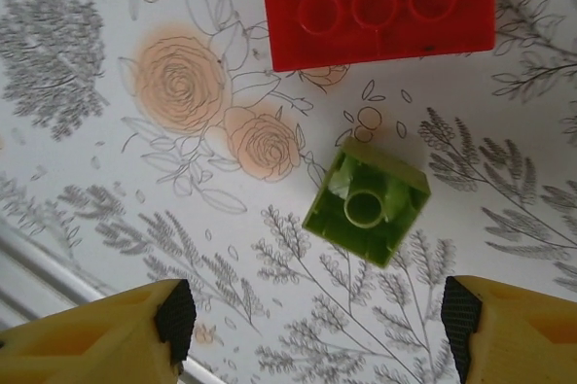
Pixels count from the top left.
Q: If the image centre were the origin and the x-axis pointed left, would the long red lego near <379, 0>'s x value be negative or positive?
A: negative
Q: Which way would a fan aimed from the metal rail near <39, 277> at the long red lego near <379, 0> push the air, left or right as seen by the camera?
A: right
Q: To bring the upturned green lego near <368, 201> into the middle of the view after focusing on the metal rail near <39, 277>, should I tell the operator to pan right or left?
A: right
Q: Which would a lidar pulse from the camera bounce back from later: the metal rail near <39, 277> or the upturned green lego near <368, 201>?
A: the metal rail
